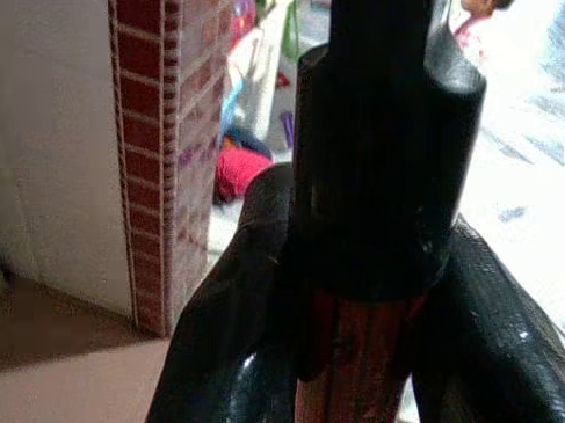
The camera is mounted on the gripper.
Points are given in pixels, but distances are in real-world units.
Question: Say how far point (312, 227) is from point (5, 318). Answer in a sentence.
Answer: Measured point to point, point (312, 227) and point (5, 318) are 96.4cm apart.

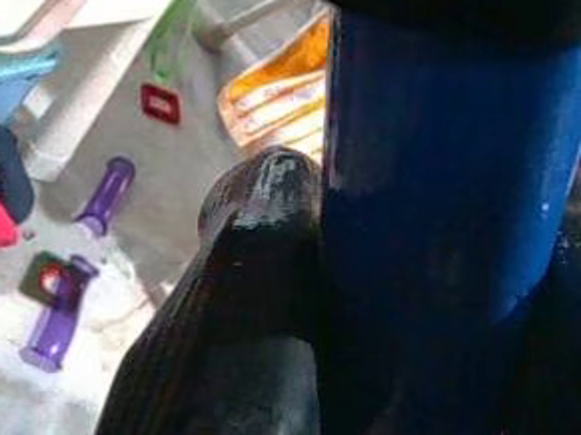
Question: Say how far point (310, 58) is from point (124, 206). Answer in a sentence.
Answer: Measured point to point, point (310, 58) and point (124, 206) are 43.4cm apart.

